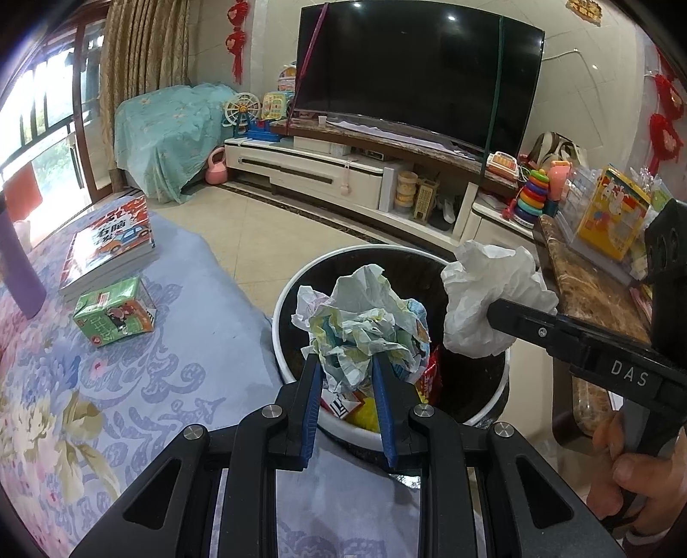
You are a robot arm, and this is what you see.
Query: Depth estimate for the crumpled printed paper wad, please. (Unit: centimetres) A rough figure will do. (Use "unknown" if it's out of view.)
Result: 12
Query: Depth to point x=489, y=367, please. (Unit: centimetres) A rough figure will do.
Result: 19
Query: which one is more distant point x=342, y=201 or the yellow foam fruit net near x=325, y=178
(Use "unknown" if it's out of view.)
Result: unknown
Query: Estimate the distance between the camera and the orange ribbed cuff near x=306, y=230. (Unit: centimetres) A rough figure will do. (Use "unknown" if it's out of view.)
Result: unknown
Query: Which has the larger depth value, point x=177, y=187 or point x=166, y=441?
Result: point x=177, y=187
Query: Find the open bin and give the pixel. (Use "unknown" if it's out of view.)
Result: x=287, y=301
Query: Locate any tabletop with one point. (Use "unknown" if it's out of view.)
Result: x=180, y=344
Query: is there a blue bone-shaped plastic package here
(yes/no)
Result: no
